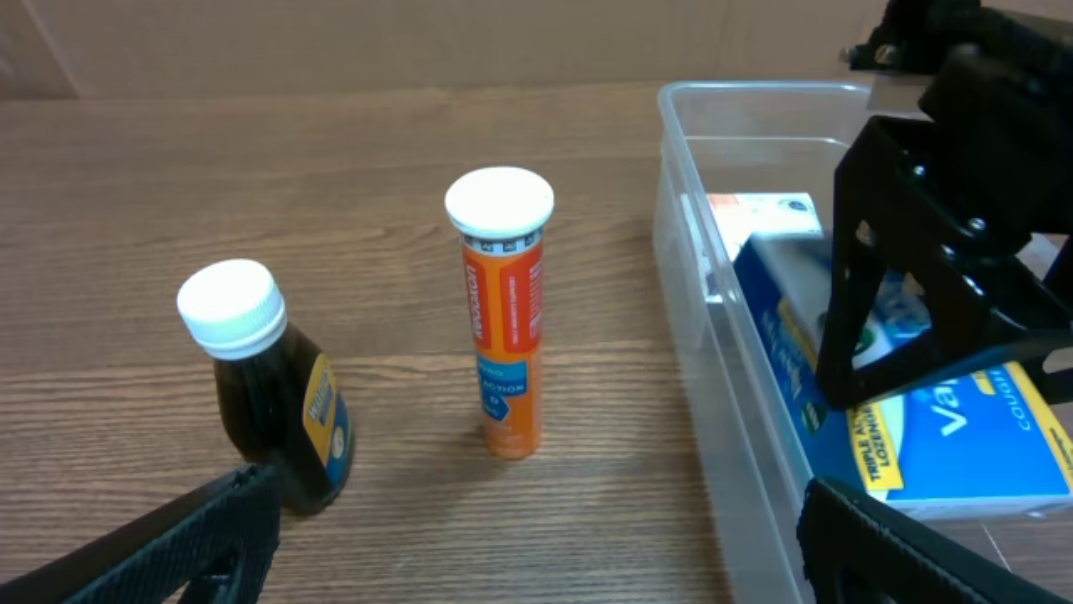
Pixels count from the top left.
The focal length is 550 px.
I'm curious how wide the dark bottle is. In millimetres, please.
43 mm
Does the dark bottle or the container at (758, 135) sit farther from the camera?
the container
